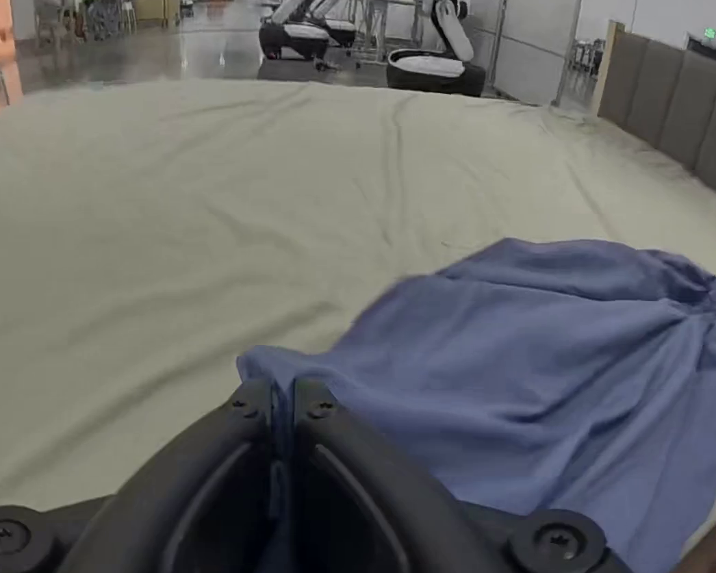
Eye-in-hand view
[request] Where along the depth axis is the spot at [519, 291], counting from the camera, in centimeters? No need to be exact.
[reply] approx. 31 cm
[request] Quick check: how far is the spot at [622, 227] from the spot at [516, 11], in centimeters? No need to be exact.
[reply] approx. 333 cm
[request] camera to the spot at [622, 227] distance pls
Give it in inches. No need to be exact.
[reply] approx. 22 in
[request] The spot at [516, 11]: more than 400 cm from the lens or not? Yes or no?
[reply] no
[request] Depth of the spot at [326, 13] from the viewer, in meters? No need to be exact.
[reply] approx. 4.53 m
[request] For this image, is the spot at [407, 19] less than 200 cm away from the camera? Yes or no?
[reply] no
